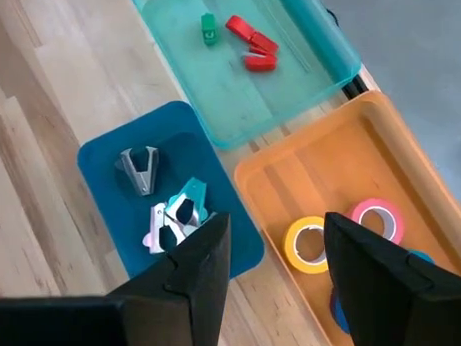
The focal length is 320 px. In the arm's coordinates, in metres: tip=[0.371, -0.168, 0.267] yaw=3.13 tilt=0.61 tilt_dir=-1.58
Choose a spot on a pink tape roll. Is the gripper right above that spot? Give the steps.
Pink tape roll: at (377, 205)
Going straight down, the gripper lands at: (263, 242)
Offset right in the picture: about 0.131 m
Offset up in the picture: about 0.043 m
Picture right, in the arm's axes = (cos(yaw), sin(yaw)) = (cos(3.13), sin(3.13)) = (-1.000, 0.012)
Picture up, in the arm's axes = (-sin(yaw), cos(yaw)) = (-0.012, -1.000)
Move = offset right * picture right + offset up * picture up = 0.131 * (-1.000, 0.012) + 0.043 * (-0.012, -1.000) = (-0.132, -0.041) m
Goal = tip + move = (0.371, -0.168) + (-0.132, -0.041) = (0.239, -0.209) m
Distance to move = sqrt((-0.132)^2 + (-0.041)^2) = 0.138 m
Lined up (within 0.02 m)? 0.138 >= 0.02, so no
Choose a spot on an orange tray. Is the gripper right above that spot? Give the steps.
Orange tray: at (352, 159)
Going straight down, the gripper lands at: (263, 242)
Offset right in the picture: about 0.112 m
Offset up in the picture: about 0.101 m
Picture right, in the arm's axes = (cos(yaw), sin(yaw)) = (cos(3.13), sin(3.13)) = (-1.000, 0.012)
Picture up, in the arm's axes = (-sin(yaw), cos(yaw)) = (-0.012, -1.000)
Move = offset right * picture right + offset up * picture up = 0.112 * (-1.000, 0.012) + 0.101 * (-0.012, -1.000) = (-0.113, -0.100) m
Goal = tip + move = (0.371, -0.168) + (-0.113, -0.100) = (0.258, -0.268) m
Distance to move = sqrt((-0.113)^2 + (-0.100)^2) = 0.151 m
Lined up (within 0.02 m)? 0.151 >= 0.02, so no
